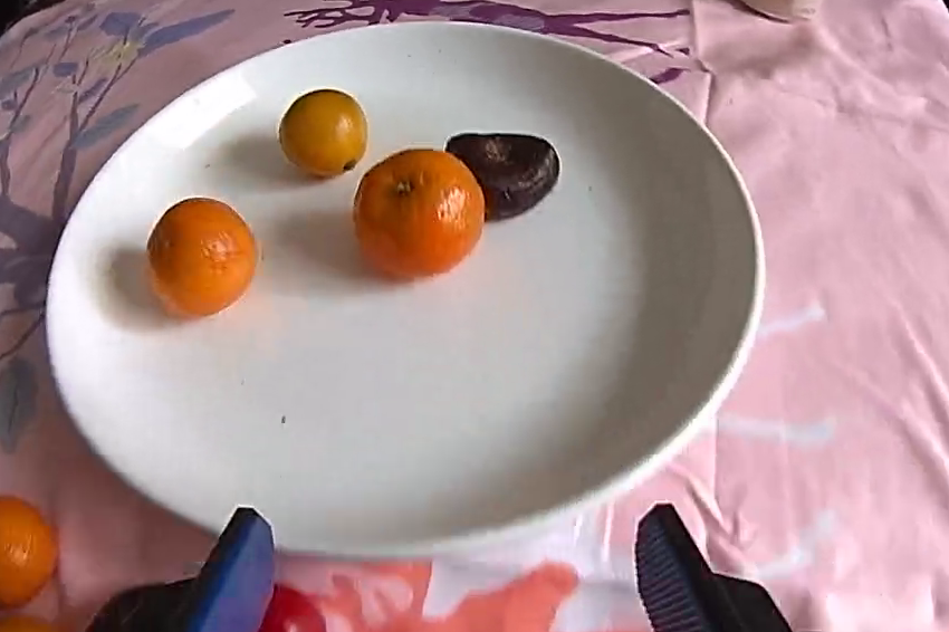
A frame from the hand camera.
Question: When the wrist drifts right in the image from above the large orange at (415,217), is it going away from or toward the larger orange at (7,549)?
Answer: away from

Question: If the picture stays fixed, which way must the frame move to put the larger orange at (7,549) in the centre, right or left?
Answer: left

